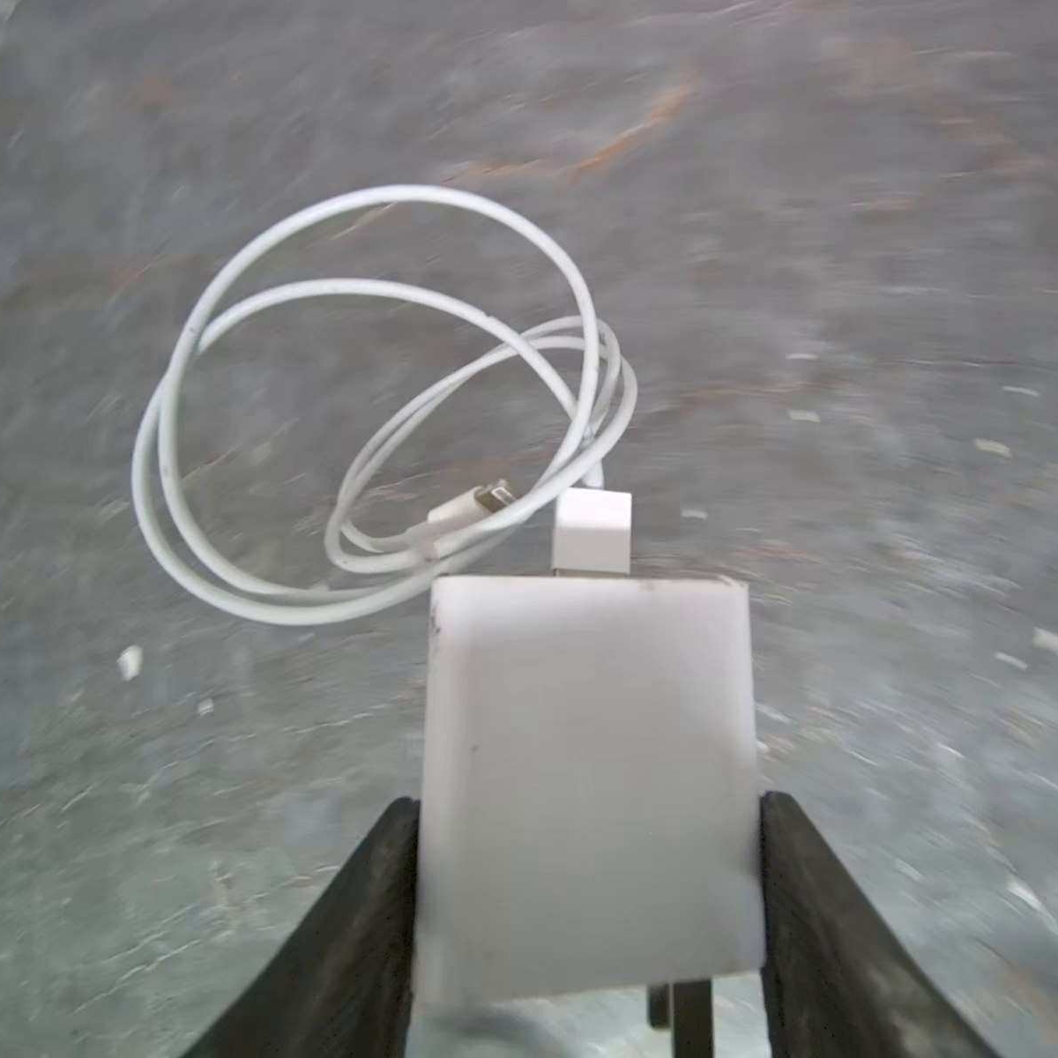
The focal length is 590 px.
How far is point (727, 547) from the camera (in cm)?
22.2
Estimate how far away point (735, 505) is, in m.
0.226
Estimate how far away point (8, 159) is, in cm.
27.8
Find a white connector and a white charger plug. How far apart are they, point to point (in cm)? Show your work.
White connector: pixel (593, 532), depth: about 10.1 cm
White charger plug: pixel (587, 733), depth: about 8.3 cm
Difference in the image plane: about 2.6 cm
Depth difference = 10.1 - 8.3 = 1.8 cm
Distance = sqrt(difference in the image plane^2 + depth difference^2) = sqrt(2.6^2 + 1.8^2) = 3.2 cm
